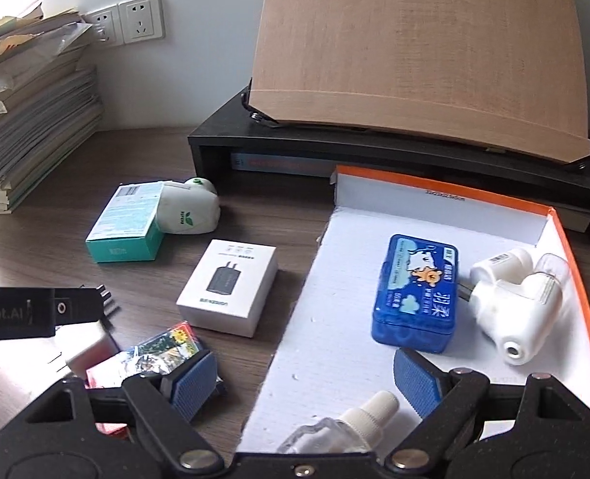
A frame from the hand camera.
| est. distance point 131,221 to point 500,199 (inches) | 14 |
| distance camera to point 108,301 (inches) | 11 |
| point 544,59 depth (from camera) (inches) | 12 |
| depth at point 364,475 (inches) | 2 |
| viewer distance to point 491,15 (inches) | 12 |
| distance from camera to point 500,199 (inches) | 12 |
